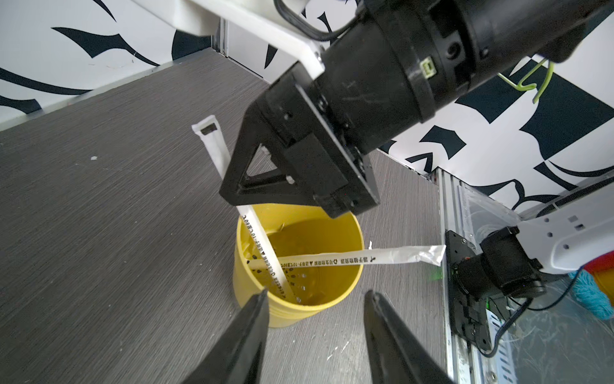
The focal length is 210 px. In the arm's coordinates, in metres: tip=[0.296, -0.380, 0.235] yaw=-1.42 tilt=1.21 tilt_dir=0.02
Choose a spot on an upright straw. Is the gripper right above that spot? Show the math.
Upright straw: pixel (263, 245)
Where the gripper would land: (254, 354)
Error right in the picture ≈ -0.021 m (as if seen from straight overhead; perspective puts the point's pixel right of the landing spot)
Error up in the picture ≈ 0.058 m
Picture right, in the arm's axes = (cos(yaw), sin(yaw)) = (cos(-1.42), sin(-1.42)) = (0.150, -0.989)
Picture up, in the arm's axes = (-sin(yaw), cos(yaw)) = (0.989, 0.150)
Move = error right × picture right + error up × picture up = -0.021 × (0.150, -0.989) + 0.058 × (0.989, 0.150) = (0.054, 0.029) m
Target = tip + move = (0.296, -0.380) + (0.054, 0.029) = (0.350, -0.351) m
Distance to move = √(0.054² + 0.029²) = 0.061 m
Lined up (within 0.02 m)? 0.061 ≥ 0.02, so no
